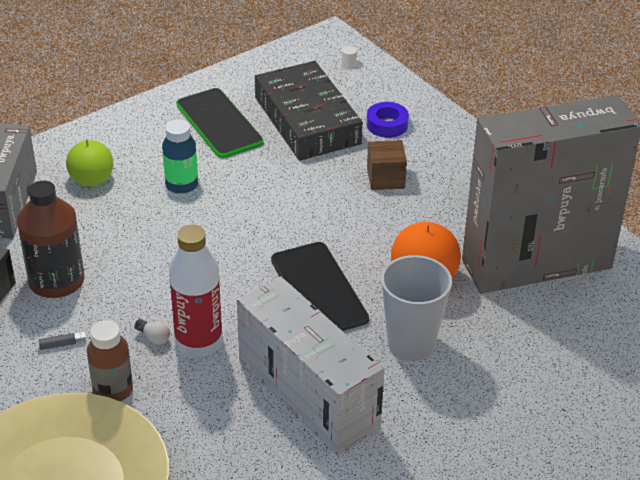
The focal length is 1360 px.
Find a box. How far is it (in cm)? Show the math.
Location: (310, 365)
Edge pixels: (243, 297), (378, 429)
Size in pixels = sqrt((378 - 243)^2 + (429 - 297)^2) = 189 px
Actual size: about 20.2 cm
Distance from the camera = focal length * actual size / size in pixels = 1360 * 20.2 / 189 = 145.4 cm
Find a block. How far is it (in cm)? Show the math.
Location: (386, 165)
Edge pixels: (387, 141), (387, 189)
Size in pixels = 189 - 141 = 48 px
Actual size: about 6.2 cm
Distance from the camera = focal length * actual size / size in pixels = 1360 * 6.2 / 48 = 175.7 cm
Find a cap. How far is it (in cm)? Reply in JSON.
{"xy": [349, 57], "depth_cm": 194.2}
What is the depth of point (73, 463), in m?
1.410
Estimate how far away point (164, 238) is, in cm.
168.0
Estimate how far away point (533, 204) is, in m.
1.536
